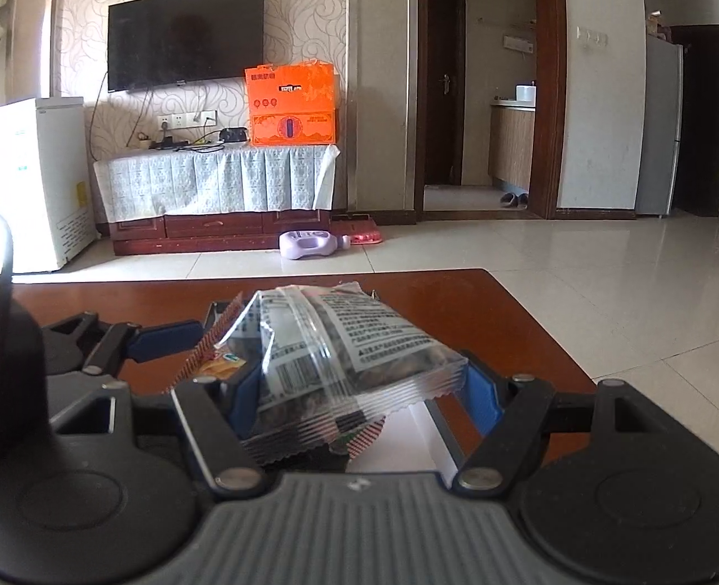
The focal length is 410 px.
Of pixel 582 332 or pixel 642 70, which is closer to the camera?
pixel 582 332

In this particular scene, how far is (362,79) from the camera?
7.420 feet

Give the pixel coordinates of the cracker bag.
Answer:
[213, 357]

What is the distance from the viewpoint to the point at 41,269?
1.844 metres

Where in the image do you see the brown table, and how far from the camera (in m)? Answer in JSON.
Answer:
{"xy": [465, 307], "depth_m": 0.525}

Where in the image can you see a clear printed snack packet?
(354, 357)

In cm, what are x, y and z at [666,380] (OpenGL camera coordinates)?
(102.4, -31.8, -108.0)

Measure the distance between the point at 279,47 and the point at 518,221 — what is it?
6.562 feet

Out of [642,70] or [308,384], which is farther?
[642,70]

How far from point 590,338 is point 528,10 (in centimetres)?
373.5

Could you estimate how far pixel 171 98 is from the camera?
2189 millimetres

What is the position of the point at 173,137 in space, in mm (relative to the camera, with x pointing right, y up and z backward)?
(-1186, 962, -2297)

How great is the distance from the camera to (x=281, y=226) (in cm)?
215.5

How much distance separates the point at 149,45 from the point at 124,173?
2.785 ft

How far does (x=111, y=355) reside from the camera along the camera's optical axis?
18.4 centimetres

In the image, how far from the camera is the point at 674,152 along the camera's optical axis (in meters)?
2.771

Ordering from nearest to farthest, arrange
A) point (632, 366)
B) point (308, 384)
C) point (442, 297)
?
point (308, 384) → point (442, 297) → point (632, 366)

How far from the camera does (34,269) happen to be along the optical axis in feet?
6.036

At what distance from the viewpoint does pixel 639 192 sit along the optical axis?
2.884 m

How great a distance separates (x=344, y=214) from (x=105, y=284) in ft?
6.935
